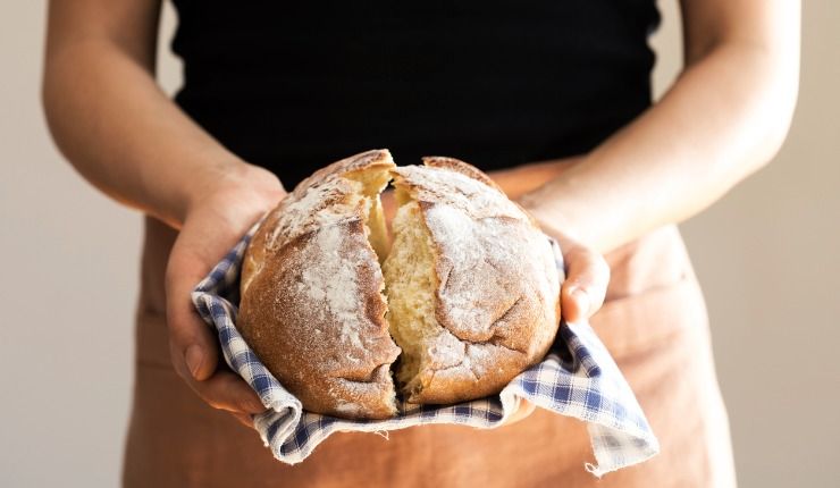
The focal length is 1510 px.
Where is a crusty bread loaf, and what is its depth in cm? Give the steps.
Pixel: (399, 288)
Edges: (242, 295), (557, 279)
Span in the image = sqrt((557 - 242)^2 + (295 - 279)^2) = 315 px
Physical span ≈ 18.7 cm
Depth = focal length * physical span / span in the image = 1510 * 18.7 / 315 = 89.6 cm
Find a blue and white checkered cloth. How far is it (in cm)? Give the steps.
Pixel: (543, 386)
Edges: (226, 359), (641, 413)
Span in the image = sqrt((641 - 226)^2 + (413 - 359)^2) = 418 px
Physical span ≈ 24.5 cm
Depth = focal length * physical span / span in the image = 1510 * 24.5 / 418 = 88.5 cm
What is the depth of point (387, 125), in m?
1.151
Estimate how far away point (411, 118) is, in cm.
115.4
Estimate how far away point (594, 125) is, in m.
1.186
